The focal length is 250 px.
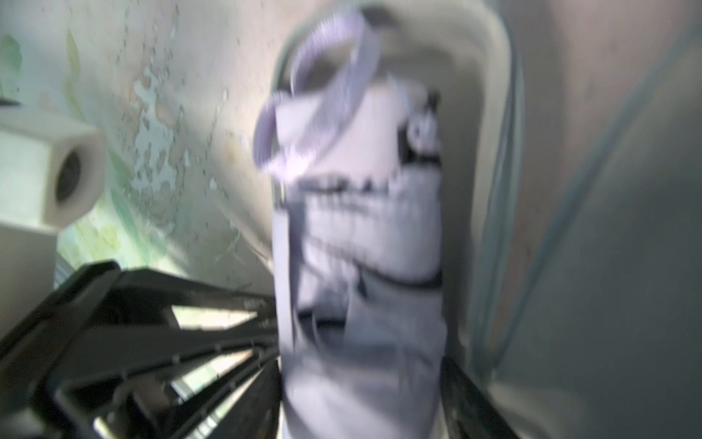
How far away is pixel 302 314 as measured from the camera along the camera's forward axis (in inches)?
3.27

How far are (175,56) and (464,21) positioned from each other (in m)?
0.148

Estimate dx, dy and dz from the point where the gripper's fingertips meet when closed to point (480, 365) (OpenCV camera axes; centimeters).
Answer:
(5.4, 0.5, 1.1)

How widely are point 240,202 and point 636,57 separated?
0.535 feet

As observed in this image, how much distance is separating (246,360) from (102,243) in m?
0.252

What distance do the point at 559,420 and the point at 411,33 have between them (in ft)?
0.479

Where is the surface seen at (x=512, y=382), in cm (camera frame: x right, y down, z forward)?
(6.5, 6.0, 10.2)

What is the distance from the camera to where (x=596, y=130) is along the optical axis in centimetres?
7.0

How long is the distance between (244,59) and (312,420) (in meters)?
0.142

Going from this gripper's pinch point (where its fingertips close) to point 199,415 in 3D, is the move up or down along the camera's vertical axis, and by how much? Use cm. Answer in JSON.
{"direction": "down", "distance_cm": 2.1}

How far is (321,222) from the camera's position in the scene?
0.251ft

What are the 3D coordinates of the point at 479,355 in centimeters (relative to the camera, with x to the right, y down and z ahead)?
(5.3, 5.1, 10.5)

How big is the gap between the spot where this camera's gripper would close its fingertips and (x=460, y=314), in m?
0.048

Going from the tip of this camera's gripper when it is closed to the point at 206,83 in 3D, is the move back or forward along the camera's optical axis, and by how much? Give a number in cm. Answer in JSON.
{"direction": "forward", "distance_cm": 3.6}

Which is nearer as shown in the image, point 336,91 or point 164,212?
point 336,91

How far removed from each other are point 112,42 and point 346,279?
0.210 meters

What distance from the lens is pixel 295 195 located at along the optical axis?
79mm

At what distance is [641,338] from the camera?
0.259 feet

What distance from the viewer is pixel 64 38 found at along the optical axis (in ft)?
0.583

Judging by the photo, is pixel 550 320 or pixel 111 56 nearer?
pixel 550 320

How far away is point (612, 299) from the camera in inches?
3.12

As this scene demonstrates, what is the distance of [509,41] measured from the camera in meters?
0.073

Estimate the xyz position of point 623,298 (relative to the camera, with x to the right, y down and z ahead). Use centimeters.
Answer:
(8.6, 2.1, 7.8)

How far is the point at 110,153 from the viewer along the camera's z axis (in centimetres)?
19.5

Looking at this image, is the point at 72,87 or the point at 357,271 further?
the point at 72,87

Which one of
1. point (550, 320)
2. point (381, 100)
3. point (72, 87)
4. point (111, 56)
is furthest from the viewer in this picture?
point (72, 87)

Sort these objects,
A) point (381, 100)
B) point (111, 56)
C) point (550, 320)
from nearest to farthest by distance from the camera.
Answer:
1. point (381, 100)
2. point (550, 320)
3. point (111, 56)
